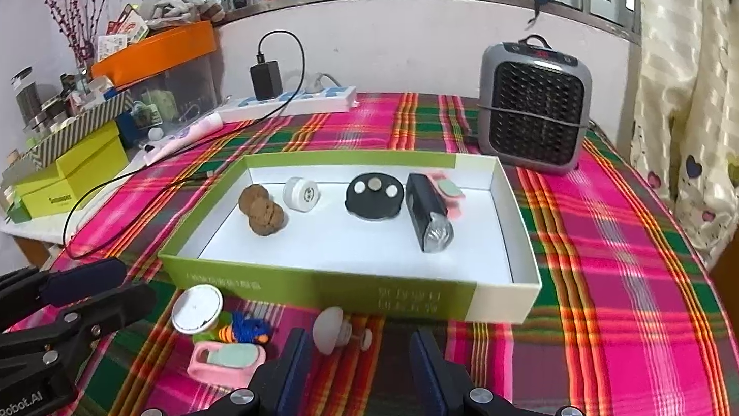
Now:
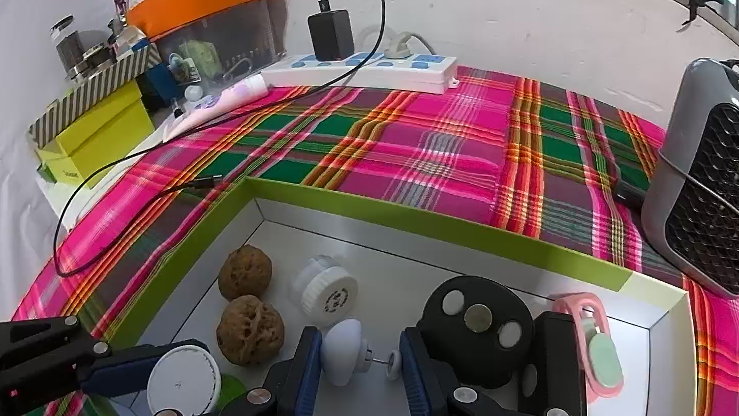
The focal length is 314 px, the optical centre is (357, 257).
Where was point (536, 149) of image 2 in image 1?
[411, 130]
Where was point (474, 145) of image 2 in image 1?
[370, 134]
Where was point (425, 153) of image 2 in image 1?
[341, 142]
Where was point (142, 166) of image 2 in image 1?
[134, 182]
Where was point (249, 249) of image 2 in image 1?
[256, 185]
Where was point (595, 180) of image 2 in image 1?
[451, 138]
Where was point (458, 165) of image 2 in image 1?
[361, 144]
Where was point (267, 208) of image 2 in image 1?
[255, 173]
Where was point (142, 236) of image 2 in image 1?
[158, 214]
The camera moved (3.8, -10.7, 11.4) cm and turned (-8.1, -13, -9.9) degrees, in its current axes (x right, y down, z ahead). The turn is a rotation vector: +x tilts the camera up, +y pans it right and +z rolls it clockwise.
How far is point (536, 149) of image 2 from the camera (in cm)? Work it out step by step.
Match in image 1: (411, 130)
Lens distortion: too large to triangulate
Estimated depth: about 21.1 cm
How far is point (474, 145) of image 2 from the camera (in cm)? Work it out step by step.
Match in image 1: (370, 134)
Lens distortion: too large to triangulate
Estimated depth: about 22.0 cm
